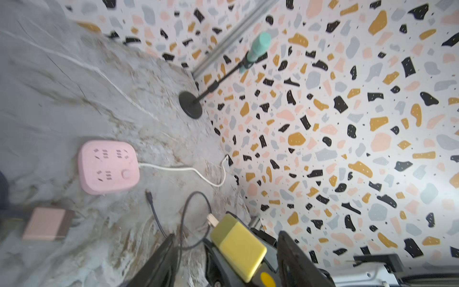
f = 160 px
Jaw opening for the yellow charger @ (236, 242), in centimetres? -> About 2.9 cm
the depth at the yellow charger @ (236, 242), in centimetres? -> About 13.3 cm
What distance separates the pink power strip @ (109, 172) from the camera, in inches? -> About 12.4 in
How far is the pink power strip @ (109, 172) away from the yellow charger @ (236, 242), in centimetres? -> About 30.1 cm
